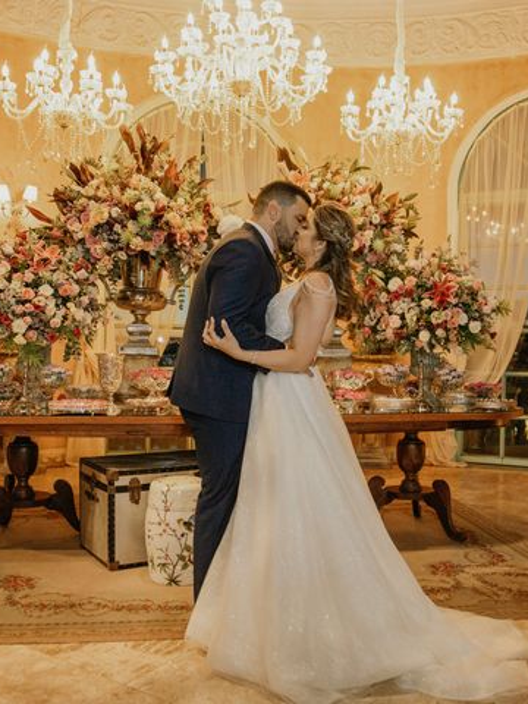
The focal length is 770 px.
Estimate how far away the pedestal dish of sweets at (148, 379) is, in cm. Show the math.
Endpoints: (129, 381), (171, 381)
True span ≈ 22.0 cm
Span in the image = 171 - 129 = 42 px
Depth = focal length × true span / span in the image = 770 × 22.0 / 42 = 403.3 cm
